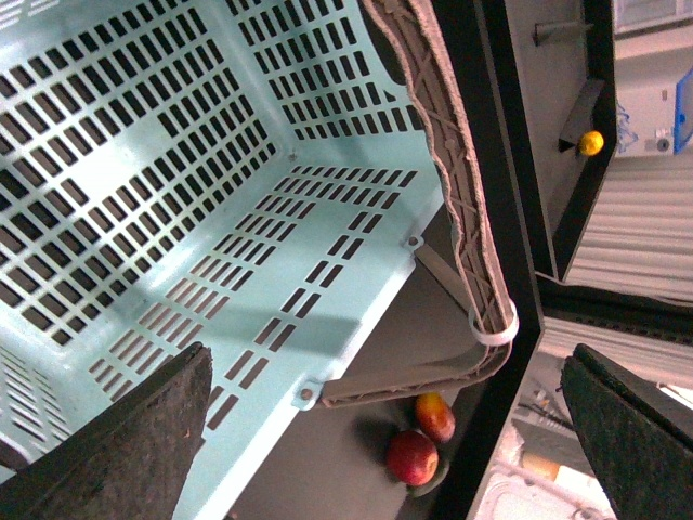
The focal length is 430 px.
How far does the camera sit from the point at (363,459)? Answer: 0.69 metres
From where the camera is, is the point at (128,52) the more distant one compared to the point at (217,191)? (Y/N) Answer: N
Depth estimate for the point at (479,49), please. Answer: 0.66 metres
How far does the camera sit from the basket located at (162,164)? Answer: 0.37 metres
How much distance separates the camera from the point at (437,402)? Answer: 0.76 metres
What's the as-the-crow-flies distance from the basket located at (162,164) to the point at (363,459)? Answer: 0.54 metres
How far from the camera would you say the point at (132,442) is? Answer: 0.07 metres
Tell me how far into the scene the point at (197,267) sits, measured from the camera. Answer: 0.39 metres
